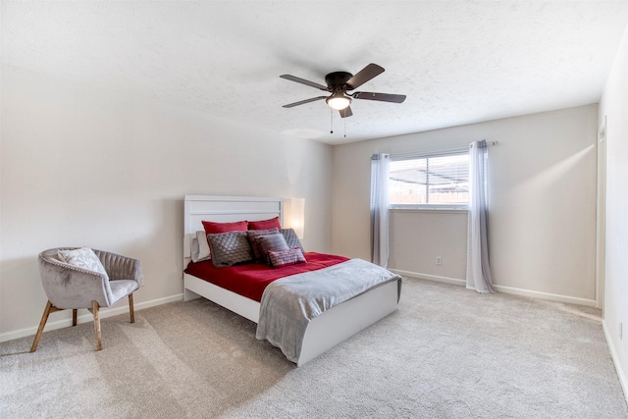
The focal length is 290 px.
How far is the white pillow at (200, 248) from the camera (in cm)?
357.4
